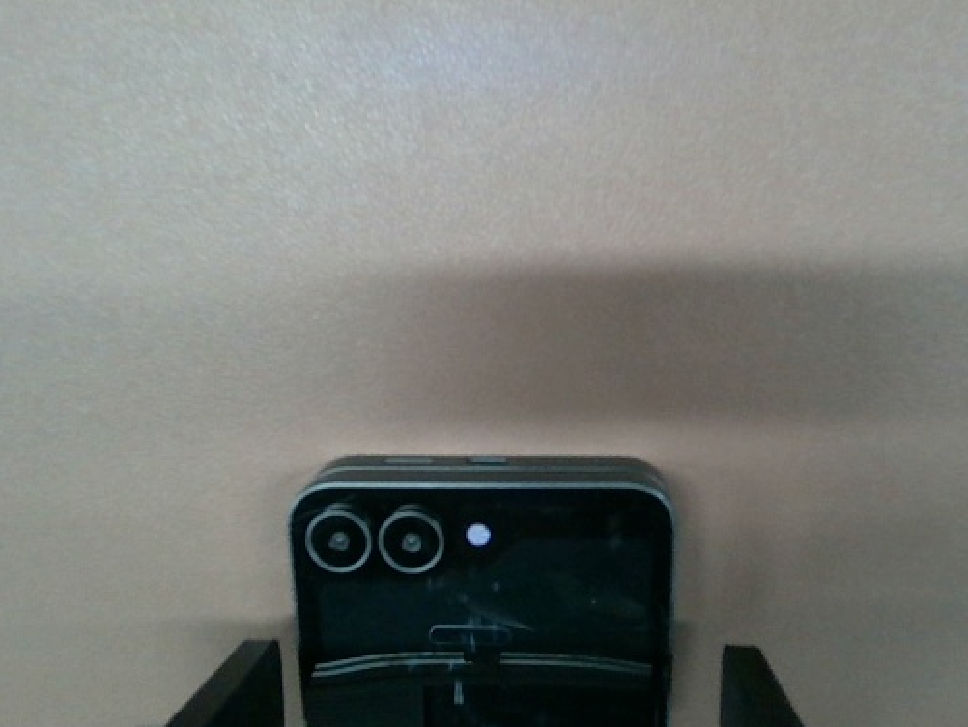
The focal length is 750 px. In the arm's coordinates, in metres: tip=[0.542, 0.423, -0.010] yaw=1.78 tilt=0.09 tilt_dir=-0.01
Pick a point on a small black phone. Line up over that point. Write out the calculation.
Small black phone: at (485, 596)
Spot straight below the gripper: (507, 663)
Error right in the picture: about -0.002 m
Error up in the picture: about 0.026 m
Picture right, in the arm's axes = (cos(yaw), sin(yaw)) = (cos(1.78), sin(1.78)) = (-0.208, 0.978)
Picture up, in the arm's axes = (-sin(yaw), cos(yaw)) = (-0.978, -0.208)
Move = error right * picture right + error up * picture up = -0.002 * (-0.208, 0.978) + 0.026 * (-0.978, -0.208) = (-0.025, -0.007) m
Goal = tip + move = (0.542, 0.423) + (-0.025, -0.007) = (0.517, 0.416) m
Length of the move = sqrt((-0.025)^2 + (-0.007)^2) = 0.026 m
Lined up already (within 0.02 m)? 0.026 >= 0.02, so no
